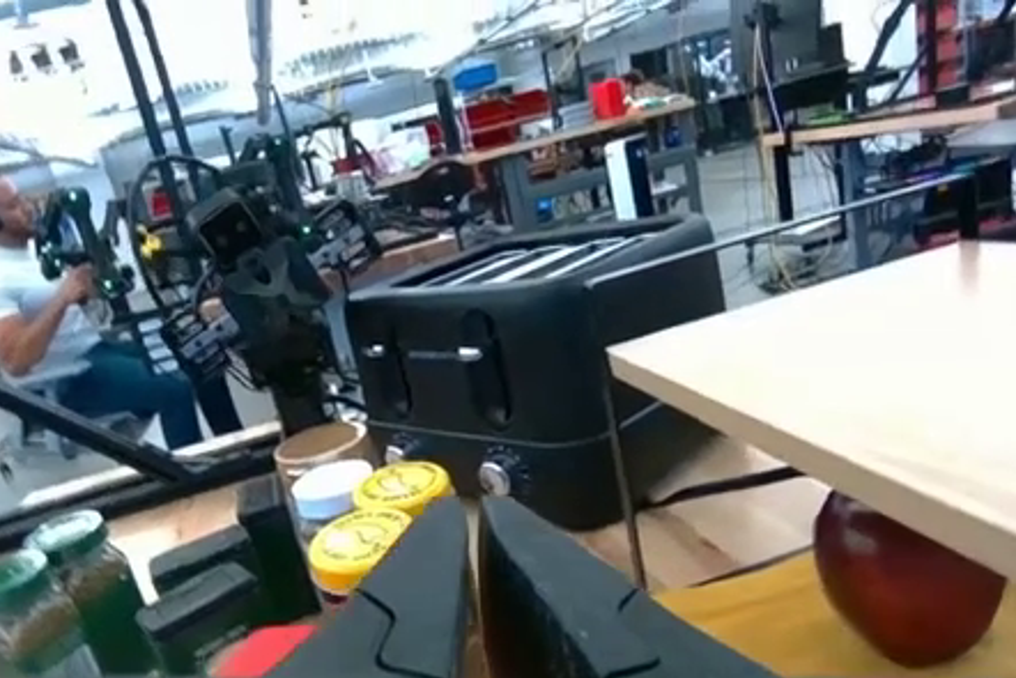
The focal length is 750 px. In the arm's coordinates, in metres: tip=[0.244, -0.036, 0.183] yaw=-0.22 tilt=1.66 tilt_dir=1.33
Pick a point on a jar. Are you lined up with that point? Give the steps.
Jar: at (14, 598)
Going straight down, the gripper lands: below the picture
Gap right in the picture: about -0.240 m
Gap up in the picture: about 0.244 m
Picture right, in the arm's axes = (cos(yaw), sin(yaw)) = (cos(-0.22), sin(-0.22)) = (0.976, -0.218)
Picture up, in the arm's axes = (-sin(yaw), cos(yaw)) = (0.218, 0.976)
Move = gap right * picture right + gap up * picture up = -0.240 * (0.976, -0.218) + 0.244 * (0.218, 0.976) = (-0.181, 0.290) m
Target = tip + move = (0.244, -0.036) + (-0.181, 0.290) = (0.063, 0.254) m
Length of the move = sqrt((-0.181)^2 + 0.290^2) = 0.342 m
Lined up (within 0.02 m)? 0.342 >= 0.02, so no
